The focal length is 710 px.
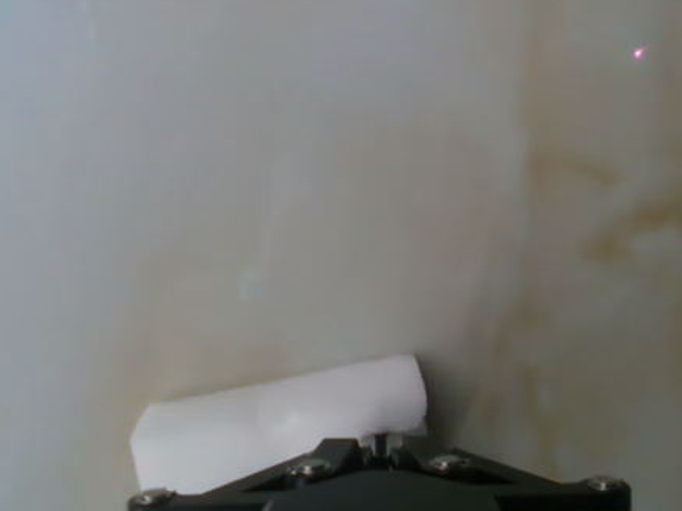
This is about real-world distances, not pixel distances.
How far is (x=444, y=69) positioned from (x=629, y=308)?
0.378ft

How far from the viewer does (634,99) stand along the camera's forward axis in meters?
0.255

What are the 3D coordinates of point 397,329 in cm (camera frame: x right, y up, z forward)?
(2.1, -2.8, 26.7)

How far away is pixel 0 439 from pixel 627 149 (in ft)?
0.836

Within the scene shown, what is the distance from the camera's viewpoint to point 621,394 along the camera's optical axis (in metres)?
0.272

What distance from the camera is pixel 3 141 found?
25.5 centimetres

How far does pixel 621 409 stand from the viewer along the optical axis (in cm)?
27.3

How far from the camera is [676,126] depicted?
0.256 m

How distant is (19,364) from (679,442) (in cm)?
25.3

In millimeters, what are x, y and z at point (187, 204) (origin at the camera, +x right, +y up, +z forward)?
(-55, 18, 259)

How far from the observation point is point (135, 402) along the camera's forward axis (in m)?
0.269

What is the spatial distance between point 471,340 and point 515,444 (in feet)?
0.150

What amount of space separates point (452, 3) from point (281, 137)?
7.7cm

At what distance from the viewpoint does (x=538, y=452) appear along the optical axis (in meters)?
0.275

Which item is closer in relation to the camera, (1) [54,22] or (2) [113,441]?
(1) [54,22]

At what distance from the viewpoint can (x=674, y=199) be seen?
26.0 cm

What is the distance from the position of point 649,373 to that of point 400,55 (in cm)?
15.5

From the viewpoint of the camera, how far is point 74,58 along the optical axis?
0.251 meters

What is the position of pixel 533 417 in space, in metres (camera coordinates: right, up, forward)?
(0.075, -0.063, 0.273)
